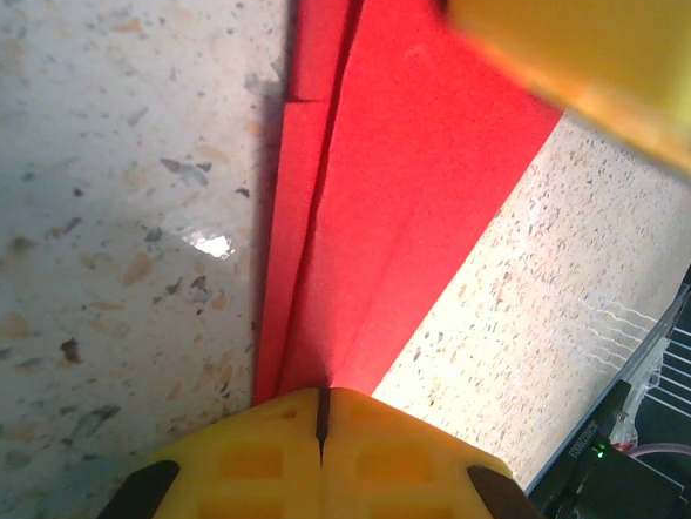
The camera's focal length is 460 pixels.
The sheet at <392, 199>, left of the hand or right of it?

right

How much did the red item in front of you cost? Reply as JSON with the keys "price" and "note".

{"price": null, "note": "The photo can't show what the red item cost, so I can't tell."}

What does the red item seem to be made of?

It seems to be made of a soft material such as cloth or felt.

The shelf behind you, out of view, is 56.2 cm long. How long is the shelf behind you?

56.2 cm

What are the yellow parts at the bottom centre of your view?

The gripper's fingers

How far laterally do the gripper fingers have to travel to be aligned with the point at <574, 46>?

3.3 cm to the right

